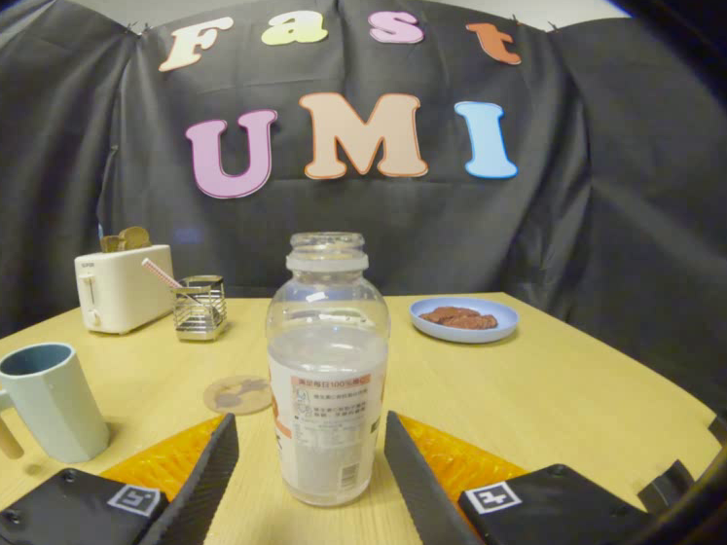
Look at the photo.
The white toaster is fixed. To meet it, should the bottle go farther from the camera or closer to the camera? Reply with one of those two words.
farther
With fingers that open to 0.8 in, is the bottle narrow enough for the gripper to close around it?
Nope.
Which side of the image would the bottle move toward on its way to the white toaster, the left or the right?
left
